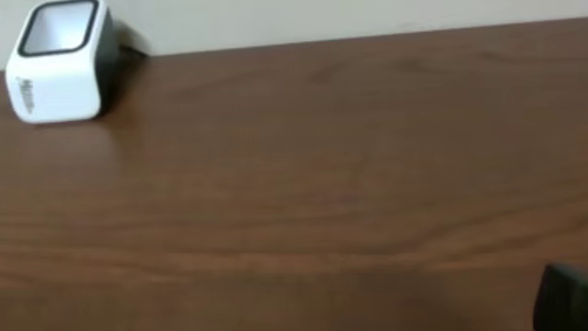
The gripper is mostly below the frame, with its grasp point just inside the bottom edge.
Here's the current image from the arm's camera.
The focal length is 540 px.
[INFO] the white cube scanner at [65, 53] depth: 482mm.
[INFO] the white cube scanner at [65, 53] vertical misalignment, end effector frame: Down 70mm.
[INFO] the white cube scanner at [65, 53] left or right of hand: Left.
